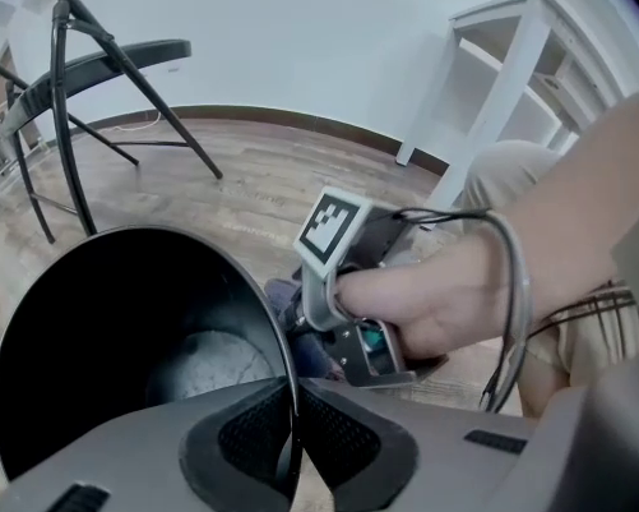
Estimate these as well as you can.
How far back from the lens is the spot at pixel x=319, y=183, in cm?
About 66.0 cm.
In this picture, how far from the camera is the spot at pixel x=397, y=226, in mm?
About 169 mm from the camera.
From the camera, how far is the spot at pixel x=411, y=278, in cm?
Roughly 12.0 cm.
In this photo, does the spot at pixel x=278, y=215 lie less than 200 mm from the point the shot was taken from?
nope
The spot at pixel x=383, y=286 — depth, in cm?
About 12.9 cm.
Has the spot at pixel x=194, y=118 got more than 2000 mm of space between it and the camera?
nope
